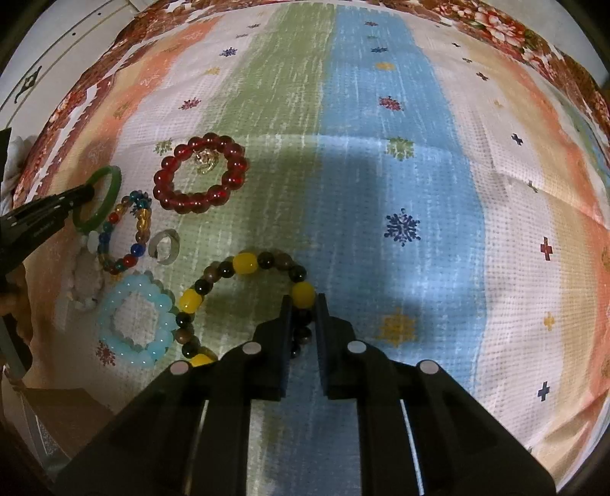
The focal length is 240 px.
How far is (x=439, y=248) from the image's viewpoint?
0.123 meters

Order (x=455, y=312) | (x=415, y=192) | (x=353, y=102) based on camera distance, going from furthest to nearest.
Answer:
(x=353, y=102), (x=415, y=192), (x=455, y=312)

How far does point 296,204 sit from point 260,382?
101 millimetres

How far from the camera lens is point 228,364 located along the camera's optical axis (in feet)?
0.213

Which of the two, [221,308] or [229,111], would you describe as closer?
[221,308]

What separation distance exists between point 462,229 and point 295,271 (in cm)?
10.8

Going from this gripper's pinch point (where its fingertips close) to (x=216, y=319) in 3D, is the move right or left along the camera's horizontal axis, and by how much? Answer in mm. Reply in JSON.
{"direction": "left", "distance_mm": 51}

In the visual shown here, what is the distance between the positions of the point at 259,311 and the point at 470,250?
0.433 feet

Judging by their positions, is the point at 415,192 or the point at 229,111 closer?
the point at 415,192

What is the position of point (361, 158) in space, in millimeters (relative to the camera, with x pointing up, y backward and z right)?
(59, -145, 37)

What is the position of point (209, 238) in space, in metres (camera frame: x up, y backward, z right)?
(0.005, -0.135, -0.058)

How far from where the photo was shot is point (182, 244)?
0.135 metres

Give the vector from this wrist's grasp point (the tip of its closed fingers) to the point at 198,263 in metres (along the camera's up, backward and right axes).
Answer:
(0.026, -0.001, -0.065)

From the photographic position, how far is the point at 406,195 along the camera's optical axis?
0.134 meters

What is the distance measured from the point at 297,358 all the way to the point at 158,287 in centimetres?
9.7

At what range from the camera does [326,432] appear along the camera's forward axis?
0.315 ft

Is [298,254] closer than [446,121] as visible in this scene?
Yes

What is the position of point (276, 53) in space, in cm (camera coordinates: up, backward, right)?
(22.4, -20.0, -3.3)

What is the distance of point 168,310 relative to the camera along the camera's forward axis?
12.3cm

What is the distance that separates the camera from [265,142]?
154 millimetres

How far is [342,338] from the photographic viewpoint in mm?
82

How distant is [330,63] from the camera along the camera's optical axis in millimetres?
185

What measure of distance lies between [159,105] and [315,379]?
0.291m

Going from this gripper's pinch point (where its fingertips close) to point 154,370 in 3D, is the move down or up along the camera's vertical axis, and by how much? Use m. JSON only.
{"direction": "down", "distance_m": 0.042}

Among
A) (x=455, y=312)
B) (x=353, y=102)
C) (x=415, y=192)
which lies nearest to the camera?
(x=455, y=312)

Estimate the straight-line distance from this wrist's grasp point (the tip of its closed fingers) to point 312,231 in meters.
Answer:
0.046
